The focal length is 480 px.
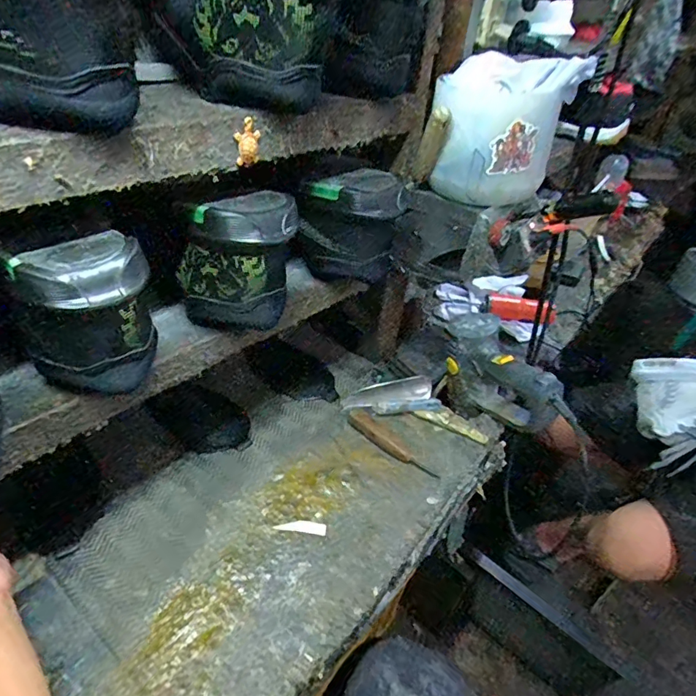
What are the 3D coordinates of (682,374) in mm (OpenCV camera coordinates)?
(513, 40, 742)

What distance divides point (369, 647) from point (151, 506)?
0.279m

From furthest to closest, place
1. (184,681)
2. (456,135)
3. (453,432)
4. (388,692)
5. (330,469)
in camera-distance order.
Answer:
(453,432)
(330,469)
(456,135)
(388,692)
(184,681)

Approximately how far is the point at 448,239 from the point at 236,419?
0.363m

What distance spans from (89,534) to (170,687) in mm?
185

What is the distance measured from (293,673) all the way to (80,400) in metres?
0.304

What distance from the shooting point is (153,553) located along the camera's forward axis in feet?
1.651

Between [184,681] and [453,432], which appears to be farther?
[453,432]

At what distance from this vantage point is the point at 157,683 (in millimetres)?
413

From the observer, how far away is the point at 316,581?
1.604ft

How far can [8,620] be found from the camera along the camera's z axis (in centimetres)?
38.8

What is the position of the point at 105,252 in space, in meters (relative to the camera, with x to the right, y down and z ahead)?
(-0.172, -0.068, 0.343)

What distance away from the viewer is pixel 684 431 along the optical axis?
0.728 meters

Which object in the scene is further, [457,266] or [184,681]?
[457,266]

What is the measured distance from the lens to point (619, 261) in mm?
1171

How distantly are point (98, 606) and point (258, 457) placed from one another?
0.222 m

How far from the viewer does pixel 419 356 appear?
75.4 cm

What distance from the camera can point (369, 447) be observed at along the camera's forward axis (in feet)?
2.088

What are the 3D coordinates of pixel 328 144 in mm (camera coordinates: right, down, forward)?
(-19, -204, 486)

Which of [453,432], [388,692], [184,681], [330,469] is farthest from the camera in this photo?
[453,432]

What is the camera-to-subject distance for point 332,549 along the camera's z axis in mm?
517

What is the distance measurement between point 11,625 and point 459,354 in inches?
23.07
